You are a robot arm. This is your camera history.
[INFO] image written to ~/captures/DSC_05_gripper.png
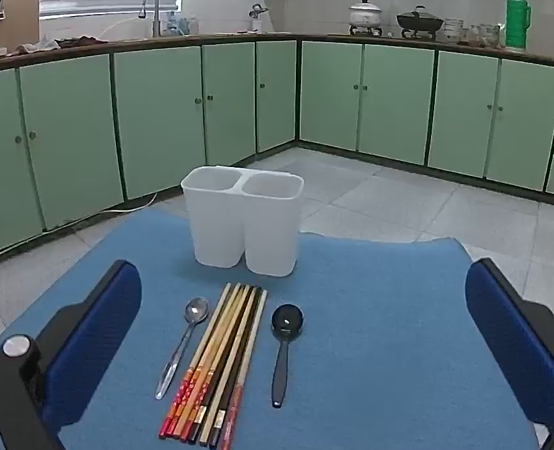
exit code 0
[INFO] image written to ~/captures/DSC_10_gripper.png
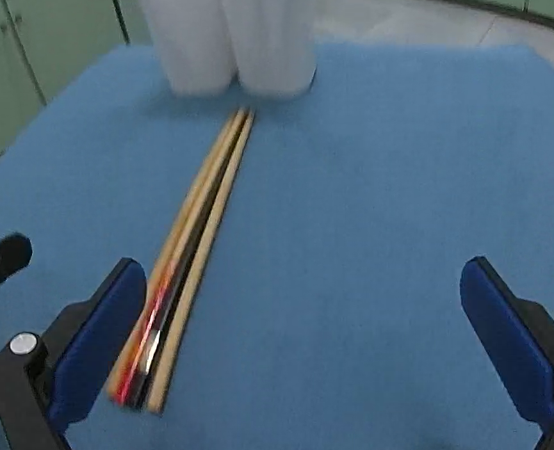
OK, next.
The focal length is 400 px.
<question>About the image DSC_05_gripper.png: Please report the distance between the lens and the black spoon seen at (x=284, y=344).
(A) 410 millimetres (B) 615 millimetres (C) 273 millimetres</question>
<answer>(A)</answer>
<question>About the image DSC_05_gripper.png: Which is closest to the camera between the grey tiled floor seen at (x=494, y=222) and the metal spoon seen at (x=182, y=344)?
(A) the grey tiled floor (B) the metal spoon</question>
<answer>(B)</answer>
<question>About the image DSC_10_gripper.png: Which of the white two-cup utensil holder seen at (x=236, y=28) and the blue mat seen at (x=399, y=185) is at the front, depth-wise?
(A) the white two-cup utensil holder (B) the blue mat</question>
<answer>(B)</answer>
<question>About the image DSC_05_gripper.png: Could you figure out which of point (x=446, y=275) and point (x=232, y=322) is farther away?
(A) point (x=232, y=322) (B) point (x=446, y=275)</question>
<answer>(B)</answer>
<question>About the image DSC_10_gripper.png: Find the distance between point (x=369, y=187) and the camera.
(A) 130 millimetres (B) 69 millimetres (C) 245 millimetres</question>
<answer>(C)</answer>
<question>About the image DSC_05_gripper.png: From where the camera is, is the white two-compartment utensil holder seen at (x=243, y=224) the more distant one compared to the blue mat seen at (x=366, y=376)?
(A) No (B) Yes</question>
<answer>(B)</answer>
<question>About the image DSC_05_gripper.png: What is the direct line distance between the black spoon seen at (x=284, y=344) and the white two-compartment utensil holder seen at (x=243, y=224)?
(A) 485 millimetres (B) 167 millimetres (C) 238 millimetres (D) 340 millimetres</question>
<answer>(B)</answer>
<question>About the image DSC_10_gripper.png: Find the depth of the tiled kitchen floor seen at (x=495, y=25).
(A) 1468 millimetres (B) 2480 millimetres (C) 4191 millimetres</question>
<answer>(A)</answer>
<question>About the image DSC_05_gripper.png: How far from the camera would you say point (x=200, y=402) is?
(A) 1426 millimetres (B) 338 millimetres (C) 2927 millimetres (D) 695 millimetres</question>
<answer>(B)</answer>
